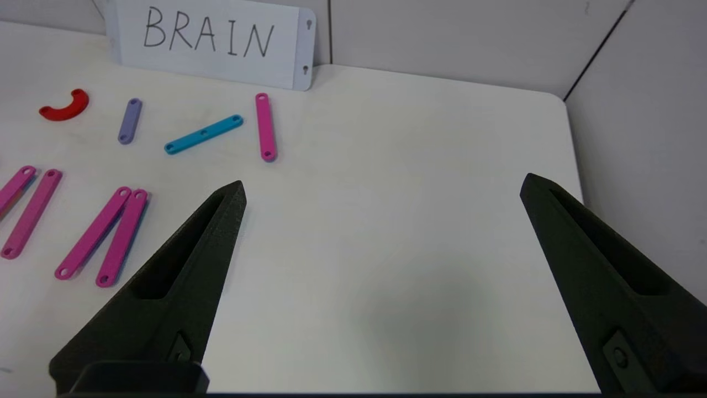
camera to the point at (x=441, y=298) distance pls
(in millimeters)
413 mm
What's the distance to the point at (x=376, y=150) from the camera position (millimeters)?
522 mm
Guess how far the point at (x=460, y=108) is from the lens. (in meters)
0.568 m
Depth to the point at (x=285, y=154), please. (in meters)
0.515 m
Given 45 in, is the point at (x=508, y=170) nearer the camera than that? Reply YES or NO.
YES
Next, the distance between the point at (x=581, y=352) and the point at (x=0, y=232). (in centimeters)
70.1 cm
